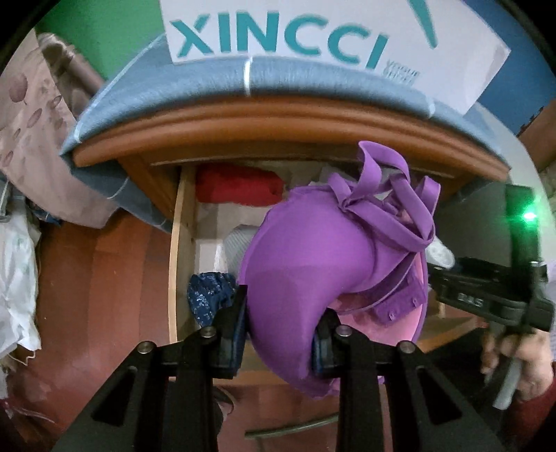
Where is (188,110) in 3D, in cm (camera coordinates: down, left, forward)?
(-7.6, 5.3, 10.6)

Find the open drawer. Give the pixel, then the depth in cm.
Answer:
(181, 243), 24.5 cm

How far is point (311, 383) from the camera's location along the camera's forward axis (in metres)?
0.082

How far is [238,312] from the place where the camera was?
9.4 centimetres

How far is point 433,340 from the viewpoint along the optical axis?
15.7cm

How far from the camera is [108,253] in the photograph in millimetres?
539

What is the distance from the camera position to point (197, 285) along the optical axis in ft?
0.829

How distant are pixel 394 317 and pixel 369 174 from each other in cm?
8.6

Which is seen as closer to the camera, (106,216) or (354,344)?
(354,344)

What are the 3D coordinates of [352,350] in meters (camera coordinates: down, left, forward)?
(0.041, -0.027, 0.066)

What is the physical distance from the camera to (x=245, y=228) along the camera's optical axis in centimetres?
28.8

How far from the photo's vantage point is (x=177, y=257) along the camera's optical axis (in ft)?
0.756

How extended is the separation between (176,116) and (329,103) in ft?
0.309

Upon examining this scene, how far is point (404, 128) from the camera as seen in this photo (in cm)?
11.7

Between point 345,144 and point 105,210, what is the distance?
67.0 centimetres

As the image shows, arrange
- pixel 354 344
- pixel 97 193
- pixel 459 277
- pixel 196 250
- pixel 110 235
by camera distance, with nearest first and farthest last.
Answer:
pixel 354 344 < pixel 459 277 < pixel 196 250 < pixel 97 193 < pixel 110 235

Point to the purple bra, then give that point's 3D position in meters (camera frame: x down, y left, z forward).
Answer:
(312, 257), at (0.009, -0.016, 0.093)

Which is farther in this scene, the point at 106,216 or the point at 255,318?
the point at 106,216
